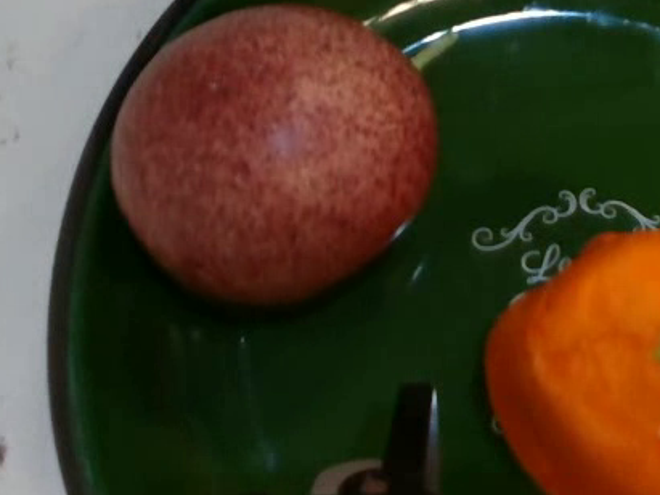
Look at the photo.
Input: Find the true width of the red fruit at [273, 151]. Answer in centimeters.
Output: 6.4 centimeters.
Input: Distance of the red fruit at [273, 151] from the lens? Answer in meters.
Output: 0.181 meters.
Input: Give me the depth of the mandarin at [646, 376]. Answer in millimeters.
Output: 185 millimeters.
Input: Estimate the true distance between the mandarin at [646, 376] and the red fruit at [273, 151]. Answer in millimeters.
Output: 82 millimeters.
